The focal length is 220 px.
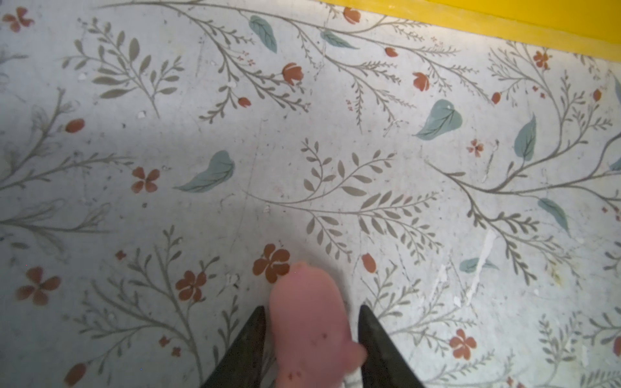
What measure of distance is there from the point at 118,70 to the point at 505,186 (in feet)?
0.71

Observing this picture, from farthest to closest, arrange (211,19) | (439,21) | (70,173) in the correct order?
(439,21)
(211,19)
(70,173)

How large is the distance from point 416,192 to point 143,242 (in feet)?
0.45

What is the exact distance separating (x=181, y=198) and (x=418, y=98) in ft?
0.45

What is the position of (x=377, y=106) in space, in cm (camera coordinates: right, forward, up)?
(3.8, 12.4, 4.7)

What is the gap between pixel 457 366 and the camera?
0.11m

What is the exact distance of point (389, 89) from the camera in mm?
127

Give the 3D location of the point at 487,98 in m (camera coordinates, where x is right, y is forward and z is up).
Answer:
(0.111, 0.137, 0.056)

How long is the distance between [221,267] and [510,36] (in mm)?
220

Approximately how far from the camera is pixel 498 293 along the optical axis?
11.9 cm

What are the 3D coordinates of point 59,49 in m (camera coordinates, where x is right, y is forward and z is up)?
(-0.118, 0.102, 0.063)

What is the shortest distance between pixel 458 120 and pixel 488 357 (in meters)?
0.12

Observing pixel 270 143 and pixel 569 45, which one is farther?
pixel 569 45

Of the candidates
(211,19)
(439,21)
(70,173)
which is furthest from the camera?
(439,21)

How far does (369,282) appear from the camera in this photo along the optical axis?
0.356 ft

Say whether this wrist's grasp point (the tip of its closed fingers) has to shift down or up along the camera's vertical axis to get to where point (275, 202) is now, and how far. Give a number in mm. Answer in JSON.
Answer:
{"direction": "up", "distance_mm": 47}

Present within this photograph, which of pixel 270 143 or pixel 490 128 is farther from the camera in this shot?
pixel 490 128

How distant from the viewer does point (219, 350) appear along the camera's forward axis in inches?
3.70

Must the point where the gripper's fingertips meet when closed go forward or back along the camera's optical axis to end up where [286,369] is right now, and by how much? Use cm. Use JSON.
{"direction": "back", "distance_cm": 1.7}

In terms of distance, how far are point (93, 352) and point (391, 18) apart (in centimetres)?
21.6

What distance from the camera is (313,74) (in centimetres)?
12.1

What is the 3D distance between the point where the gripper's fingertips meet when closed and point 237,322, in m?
0.03

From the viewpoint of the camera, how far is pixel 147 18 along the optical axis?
0.11 m

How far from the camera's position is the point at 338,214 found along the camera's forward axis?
11.1 centimetres

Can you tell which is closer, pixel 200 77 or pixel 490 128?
pixel 200 77

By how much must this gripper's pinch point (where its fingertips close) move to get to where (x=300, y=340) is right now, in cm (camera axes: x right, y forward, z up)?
(-0.3, -1.4, 0.1)

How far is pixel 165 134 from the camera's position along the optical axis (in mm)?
104
